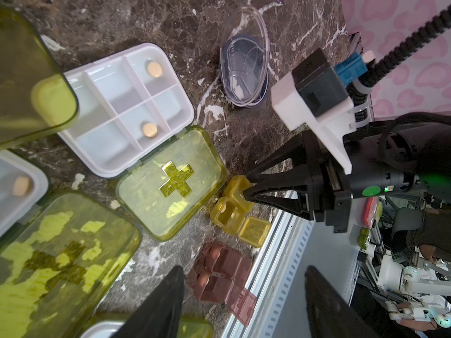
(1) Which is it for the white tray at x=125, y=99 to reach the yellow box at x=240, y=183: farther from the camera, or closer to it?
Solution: farther
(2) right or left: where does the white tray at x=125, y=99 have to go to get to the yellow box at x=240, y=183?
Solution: right
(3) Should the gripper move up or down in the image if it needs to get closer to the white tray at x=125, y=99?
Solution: up
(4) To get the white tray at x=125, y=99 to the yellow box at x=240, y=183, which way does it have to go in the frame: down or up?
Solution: down
